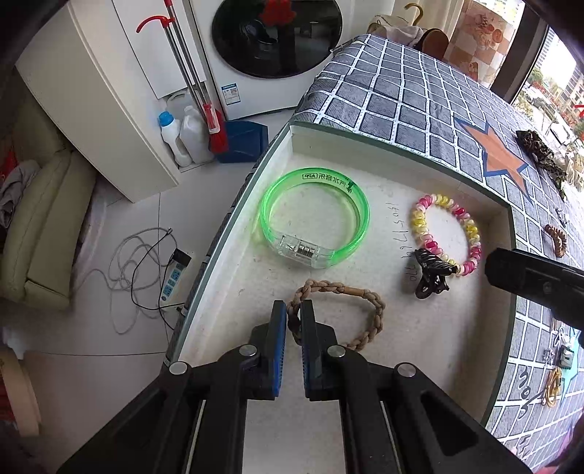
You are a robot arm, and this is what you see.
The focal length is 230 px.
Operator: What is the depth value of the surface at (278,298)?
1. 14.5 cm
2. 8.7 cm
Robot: 1
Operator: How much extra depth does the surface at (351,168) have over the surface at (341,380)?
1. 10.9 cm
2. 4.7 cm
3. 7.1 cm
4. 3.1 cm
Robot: 1
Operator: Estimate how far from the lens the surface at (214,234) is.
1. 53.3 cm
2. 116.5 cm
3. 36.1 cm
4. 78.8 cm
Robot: 4
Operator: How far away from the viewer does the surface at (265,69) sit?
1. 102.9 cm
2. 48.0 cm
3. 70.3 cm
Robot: 3
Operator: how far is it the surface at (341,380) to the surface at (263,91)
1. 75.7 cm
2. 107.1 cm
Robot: 2
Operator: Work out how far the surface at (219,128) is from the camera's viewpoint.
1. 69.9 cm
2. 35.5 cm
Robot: 1
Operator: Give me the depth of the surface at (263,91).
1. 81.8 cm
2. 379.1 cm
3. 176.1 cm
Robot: 1
